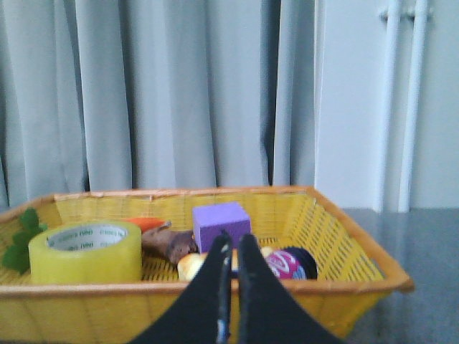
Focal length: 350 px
Q: left or right to line up w/ the tape?
A: left
Q: From the fingertips, how far forward (along the gripper axis) is the brown wicker basket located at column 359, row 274? In mm, please. Roughly is fine.
A: 141 millimeters
Q: Determine if the end effector, advanced 500 millimeters along its pointing direction, would still be short of the tape. Reply YES or NO.
A: NO
Q: The distance from the gripper fingertips to the purple block is what? In mm, please. Roughly is fine.
A: 292 millimeters
Q: Give the lateral move that would center the gripper on the brown wicker basket. In mm, please. Roughly is fine.
A: right by 106 millimeters
Q: Self-check: in my camera frame, up or down to aim at the brown wicker basket?
A: down
